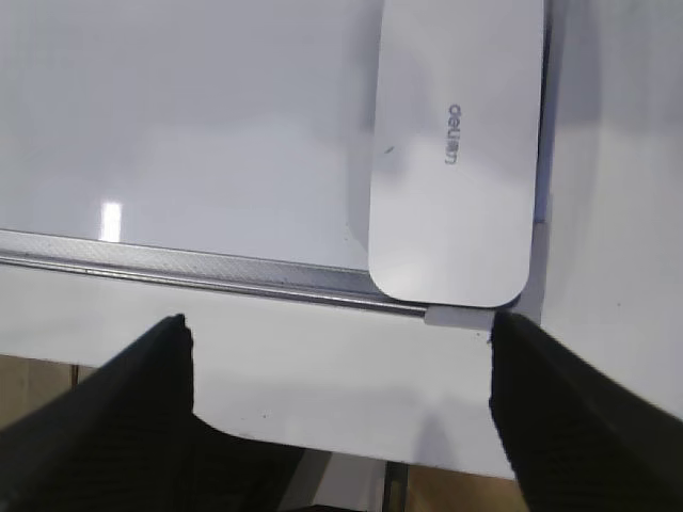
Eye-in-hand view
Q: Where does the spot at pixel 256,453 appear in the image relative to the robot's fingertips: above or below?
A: below
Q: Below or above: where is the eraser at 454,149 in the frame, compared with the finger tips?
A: above
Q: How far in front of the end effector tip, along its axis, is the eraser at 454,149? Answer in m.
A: 0.102
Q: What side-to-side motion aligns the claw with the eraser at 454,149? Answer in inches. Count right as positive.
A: 1.9
